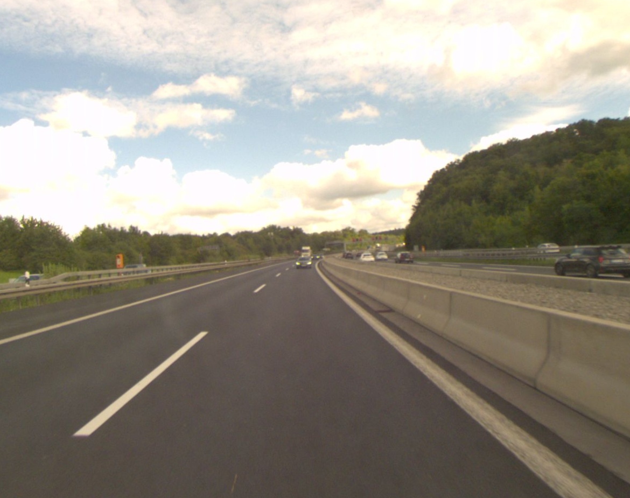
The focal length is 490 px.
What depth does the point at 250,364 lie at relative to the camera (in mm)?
7564

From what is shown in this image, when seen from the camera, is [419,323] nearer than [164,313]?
Yes

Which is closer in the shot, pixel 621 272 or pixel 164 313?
pixel 164 313

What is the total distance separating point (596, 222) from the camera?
79.8 metres

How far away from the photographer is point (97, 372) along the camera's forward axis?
283 inches

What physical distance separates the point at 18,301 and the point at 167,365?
15722mm

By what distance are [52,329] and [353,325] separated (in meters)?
7.45

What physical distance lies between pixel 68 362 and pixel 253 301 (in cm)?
1009

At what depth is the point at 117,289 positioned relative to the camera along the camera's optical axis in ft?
85.9

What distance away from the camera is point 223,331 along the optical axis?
35.9 ft

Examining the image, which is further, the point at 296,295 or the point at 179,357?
the point at 296,295

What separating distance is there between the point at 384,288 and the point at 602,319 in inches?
368

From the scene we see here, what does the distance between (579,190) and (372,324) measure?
79.8 metres

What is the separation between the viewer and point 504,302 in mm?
9386

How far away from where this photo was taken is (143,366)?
7.58 m

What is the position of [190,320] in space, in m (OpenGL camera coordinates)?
(-3.45, -1.95, -13.10)

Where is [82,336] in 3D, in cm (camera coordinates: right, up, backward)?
(-527, -195, -1058)

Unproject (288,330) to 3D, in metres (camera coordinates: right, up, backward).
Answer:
(-0.67, -1.83, -10.82)

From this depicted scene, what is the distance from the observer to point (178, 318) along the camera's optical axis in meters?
13.4

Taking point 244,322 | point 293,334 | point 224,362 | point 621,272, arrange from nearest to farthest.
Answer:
point 224,362, point 293,334, point 244,322, point 621,272

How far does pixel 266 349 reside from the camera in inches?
344

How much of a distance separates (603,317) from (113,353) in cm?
788

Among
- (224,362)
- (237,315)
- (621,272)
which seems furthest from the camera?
(621,272)
